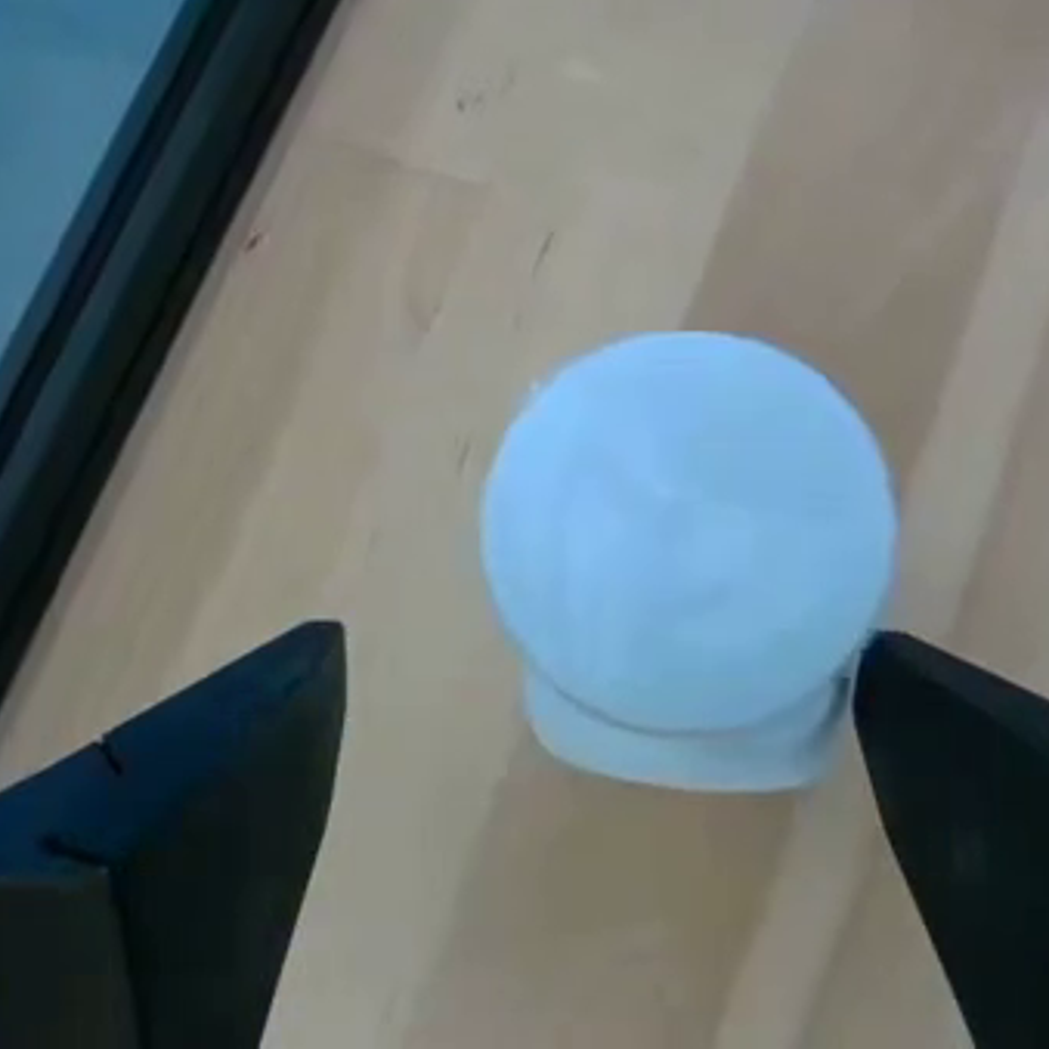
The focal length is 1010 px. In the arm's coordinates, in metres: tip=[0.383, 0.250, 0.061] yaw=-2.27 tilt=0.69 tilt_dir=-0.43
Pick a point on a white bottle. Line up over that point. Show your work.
White bottle: pixel (691, 555)
Where the gripper would land: (605, 676)
Gap right in the image ≈ 0.011 m
Gap up in the image ≈ 0.008 m
Image right, in the arm's axes = (cos(yaw), sin(yaw)) = (cos(-2.27), sin(-2.27)) = (-0.644, -0.765)
Image up, in the arm's axes = (-sin(yaw), cos(yaw)) = (0.765, -0.644)
Move = gap right · image right + gap up · image up = 0.011 · (-0.644, -0.765) + 0.008 · (0.765, -0.644) = (-0.001, -0.014) m
Goal = tip + move = (0.383, 0.250) + (-0.001, -0.014) = (0.382, 0.236) m
Distance to move = √((-0.001)² + (-0.014)²) = 0.014 m
Lined up to begin with (within 0.02 m)? 0.014 < 0.02, so yes
